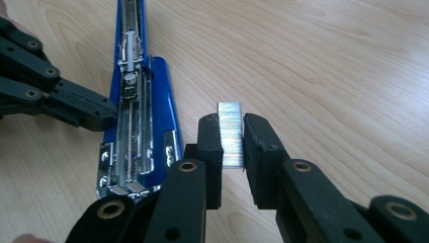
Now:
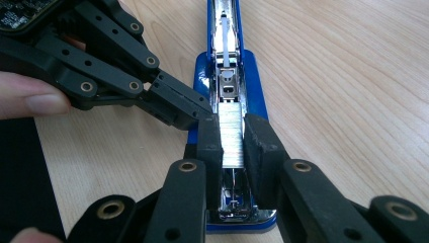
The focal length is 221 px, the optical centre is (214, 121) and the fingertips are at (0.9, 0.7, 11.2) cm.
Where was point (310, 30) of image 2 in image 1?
[217, 35]
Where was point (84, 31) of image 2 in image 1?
out of view
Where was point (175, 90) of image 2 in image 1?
[76, 94]
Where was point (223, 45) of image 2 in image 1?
[128, 53]
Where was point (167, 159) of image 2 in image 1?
[88, 161]
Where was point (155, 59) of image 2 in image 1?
[55, 70]
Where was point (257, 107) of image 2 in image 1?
[162, 103]
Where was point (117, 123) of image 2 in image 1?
[40, 136]
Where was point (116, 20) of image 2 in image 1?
[12, 39]
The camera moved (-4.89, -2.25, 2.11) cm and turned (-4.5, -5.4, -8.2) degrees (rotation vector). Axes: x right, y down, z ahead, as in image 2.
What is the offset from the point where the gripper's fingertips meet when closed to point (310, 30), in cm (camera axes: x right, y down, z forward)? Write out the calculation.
Same point in image 1: (217, 35)
Lens distortion: small
Corrected for the turn = (217, 35) rotated by (4.5, 5.4, 8.2) degrees = (252, 16)
Disparity in x = 252 - 310 = -58 px
Pixels from centre = 252 - 214 = 38 px
Depth = (focal length * move right - pixels from centre * move ahead) / disparity = (221 * (-4.89) - 38 * 2.11) / (-58) = (-1080.69 - 80.18) / (-58) = -1160.87 / (-58) = 20.0 cm
Right of the camera = (x - centre x) * depth / focal length = (310 - 214) * 20.0 / 221 = 8.7 cm
Down from the camera = (y - centre y) * depth / focal length = (30 - 121) * 20.0 / 221 = -8.2 cm
From the fingertips = (right, down, depth) - fingertips = (8.7, -8.2, 20.0) - (0.9, 0.7, 11.2) = (7.8, -8.9, 8.8) cm
Would closing now pinch that exact spot? no
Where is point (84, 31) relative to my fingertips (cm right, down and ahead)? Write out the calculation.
Same point in image 1: out of view, so can't triangulate
Estimated depth ≈ 11.8 cm
Right of the camera = (x - centre x) * depth / focal length = (84 - 214) * 11.8 / 221 = -6.9 cm
Down from the camera = (y - centre y) * depth / focal length = (31 - 121) * 11.8 / 221 = -4.8 cm
From the fingertips = (right, down, depth) - fingertips = (-6.9, -4.8, 11.8) - (0.9, 0.7, 11.2) = (-7.8, -5.5, 0.6) cm
Would closing now pinch that exact spot? no
